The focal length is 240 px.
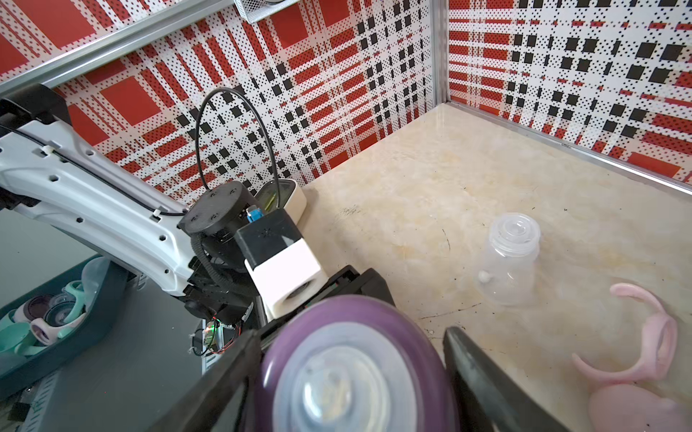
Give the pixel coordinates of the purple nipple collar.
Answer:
[356,378]

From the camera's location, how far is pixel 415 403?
0.069 m

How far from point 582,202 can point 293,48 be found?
67.5 cm

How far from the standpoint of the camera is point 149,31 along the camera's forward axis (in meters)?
0.440

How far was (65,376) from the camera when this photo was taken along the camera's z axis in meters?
0.522

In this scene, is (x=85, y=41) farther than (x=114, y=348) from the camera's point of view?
No

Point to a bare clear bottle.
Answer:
(509,261)

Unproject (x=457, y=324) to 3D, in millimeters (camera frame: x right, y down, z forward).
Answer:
(169, 162, 375)

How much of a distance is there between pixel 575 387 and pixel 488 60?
0.683 metres

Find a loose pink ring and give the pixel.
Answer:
(660, 336)

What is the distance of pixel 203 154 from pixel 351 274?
57.1 centimetres

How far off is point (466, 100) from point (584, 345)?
0.678 m

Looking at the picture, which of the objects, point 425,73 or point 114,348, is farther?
point 425,73

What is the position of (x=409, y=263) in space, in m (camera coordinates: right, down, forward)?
(0.116, 0.091, 0.463)

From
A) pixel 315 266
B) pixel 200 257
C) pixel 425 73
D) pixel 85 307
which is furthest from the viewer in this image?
pixel 425 73

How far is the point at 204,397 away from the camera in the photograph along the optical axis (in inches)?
2.57

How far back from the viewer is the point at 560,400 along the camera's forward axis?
0.959ft

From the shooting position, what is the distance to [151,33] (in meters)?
0.441

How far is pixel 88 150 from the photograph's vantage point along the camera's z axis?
0.765 ft

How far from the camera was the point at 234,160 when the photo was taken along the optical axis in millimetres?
649
